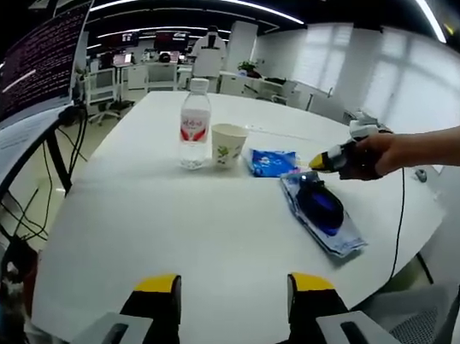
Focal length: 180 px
If this photo were printed on thin paper and held up to a light, would the blue tissue pack at column 272, row 161 look to the left or right of the white worktop at column 168, row 249 when seen from the back?
a. right b. left
b
If the white worktop at column 168, row 249 and the paper cup at column 228, row 145 swapped places, would the white worktop at column 168, row 249 look bigger to the camera afterward?
a. yes b. no
b
Once the picture is rotated 180 degrees, which would have the smaller top-origin y pixel value, the blue tissue pack at column 272, row 161 or the white worktop at column 168, row 249?
a. the white worktop b. the blue tissue pack
a
Shifting my gaze from the white worktop at column 168, row 249 to the blue tissue pack at column 272, row 161 in this shot, do my eyes move left or right?
a. right b. left
a
Does reaching the blue tissue pack at column 272, row 161 with the camera take a longer move than reaching the white worktop at column 168, row 249?
a. no b. yes
b
